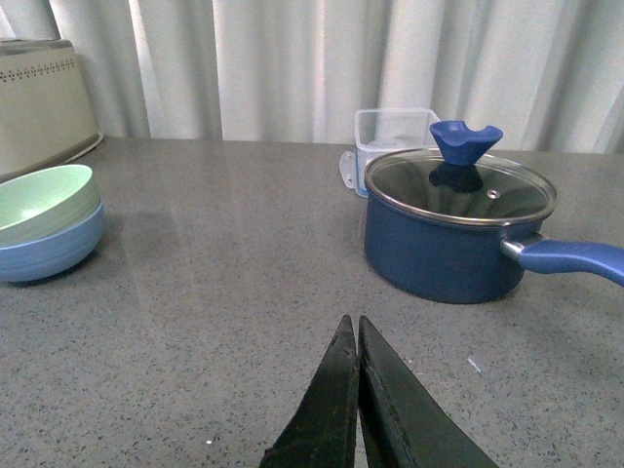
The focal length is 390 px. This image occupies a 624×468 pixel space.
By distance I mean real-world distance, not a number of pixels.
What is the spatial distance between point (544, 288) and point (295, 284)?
0.792 feet

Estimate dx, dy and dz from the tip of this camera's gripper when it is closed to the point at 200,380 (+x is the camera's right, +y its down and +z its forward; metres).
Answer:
(-0.089, 0.081, 0.180)

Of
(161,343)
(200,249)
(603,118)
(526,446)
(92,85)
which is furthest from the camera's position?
(92,85)

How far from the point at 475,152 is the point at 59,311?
39.3 centimetres

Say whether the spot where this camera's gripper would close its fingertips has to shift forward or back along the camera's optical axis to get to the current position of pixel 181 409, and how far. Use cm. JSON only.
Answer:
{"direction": "forward", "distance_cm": 16.0}

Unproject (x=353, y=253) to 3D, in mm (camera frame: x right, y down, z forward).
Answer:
(45, 17, 426)

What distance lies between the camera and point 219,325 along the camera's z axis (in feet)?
1.08

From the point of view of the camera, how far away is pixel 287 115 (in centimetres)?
76.4

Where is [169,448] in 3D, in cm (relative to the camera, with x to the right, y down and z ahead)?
(-8.8, 12.9, 23.7)

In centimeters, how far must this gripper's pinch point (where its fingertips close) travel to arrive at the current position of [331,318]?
24.2

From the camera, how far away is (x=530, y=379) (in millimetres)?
282

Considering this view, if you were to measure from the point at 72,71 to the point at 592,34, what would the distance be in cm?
89.7

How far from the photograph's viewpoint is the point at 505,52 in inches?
25.58

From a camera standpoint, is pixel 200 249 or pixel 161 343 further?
pixel 200 249

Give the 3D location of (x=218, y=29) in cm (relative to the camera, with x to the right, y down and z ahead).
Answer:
(-16.3, -36.5, 67.2)

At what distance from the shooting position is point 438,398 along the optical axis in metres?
0.27

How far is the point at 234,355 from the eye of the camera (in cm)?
30.1

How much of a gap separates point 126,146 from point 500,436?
766 mm

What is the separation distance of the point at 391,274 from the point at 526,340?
0.12 meters

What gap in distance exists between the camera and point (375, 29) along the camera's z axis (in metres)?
0.67

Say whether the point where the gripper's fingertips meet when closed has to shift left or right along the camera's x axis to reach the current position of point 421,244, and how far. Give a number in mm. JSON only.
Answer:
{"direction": "right", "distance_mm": 85}

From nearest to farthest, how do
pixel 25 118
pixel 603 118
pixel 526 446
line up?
1. pixel 526 446
2. pixel 25 118
3. pixel 603 118

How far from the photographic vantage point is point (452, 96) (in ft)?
2.31

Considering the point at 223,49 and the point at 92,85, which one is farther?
the point at 92,85

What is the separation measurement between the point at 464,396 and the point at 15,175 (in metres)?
0.67

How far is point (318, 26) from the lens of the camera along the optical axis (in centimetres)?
66.1

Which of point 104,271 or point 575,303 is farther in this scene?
point 104,271
